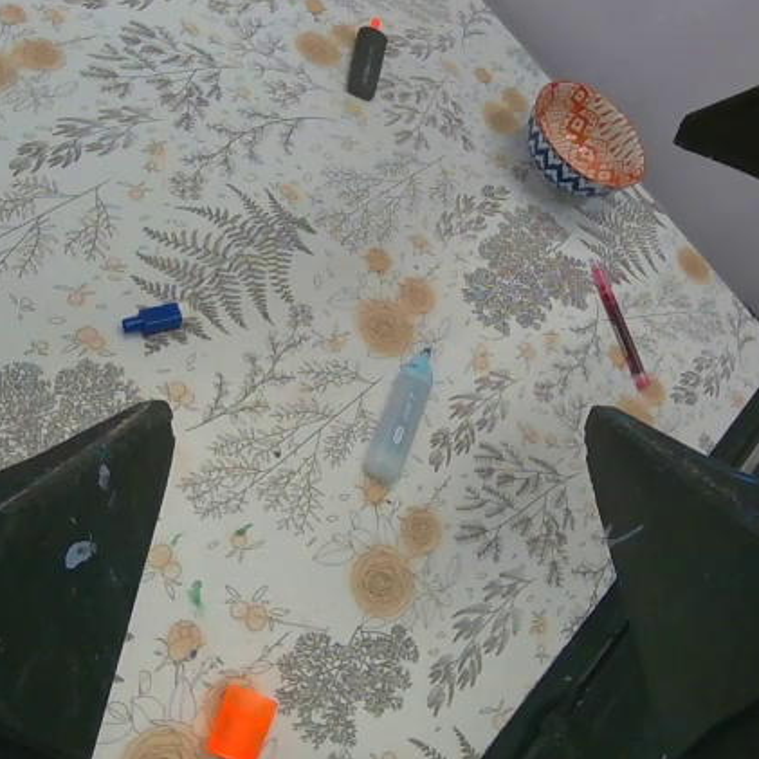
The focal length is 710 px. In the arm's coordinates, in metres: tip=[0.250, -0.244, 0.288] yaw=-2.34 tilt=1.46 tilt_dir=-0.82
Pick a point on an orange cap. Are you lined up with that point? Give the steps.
Orange cap: pixel (244, 716)
Spot straight below the gripper: (152, 627)
Error right in the picture ≈ 0.048 m
Error up in the picture ≈ -0.038 m
Picture right, in the arm's axes = (cos(yaw), sin(yaw)) = (cos(-2.34), sin(-2.34)) = (-0.696, -0.718)
Picture up, in the arm's axes = (-sin(yaw), cos(yaw)) = (0.718, -0.696)
Move = error right · picture right + error up · picture up = 0.048 · (-0.696, -0.718) + (-0.038) · (0.718, -0.696) = (-0.061, -0.008) m
New position = tip + move = (0.250, -0.244) + (-0.061, -0.008) = (0.189, -0.252) m
Length of the move = √((-0.061)² + (-0.008)²) = 0.062 m
Lined up (within 0.02 m)? 0.062 ≥ 0.02, so no
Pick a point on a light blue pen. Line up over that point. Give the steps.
Light blue pen: pixel (401, 419)
Spot straight below the gripper: (152, 627)
Error right in the picture ≈ 0.128 m
Error up in the picture ≈ 0.132 m
Picture right, in the arm's axes = (cos(yaw), sin(yaw)) = (cos(-2.34), sin(-2.34)) = (-0.696, -0.718)
Picture up, in the arm's axes = (-sin(yaw), cos(yaw)) = (0.718, -0.696)
Move = error right · picture right + error up · picture up = 0.128 · (-0.696, -0.718) + 0.132 · (0.718, -0.696) = (0.006, -0.184) m
New position = tip + move = (0.250, -0.244) + (0.006, -0.184) = (0.256, -0.428) m
Length of the move = √(0.006² + (-0.184)²) = 0.184 m
Lined up to begin with (within 0.02 m)? 0.184 ≥ 0.02, so no
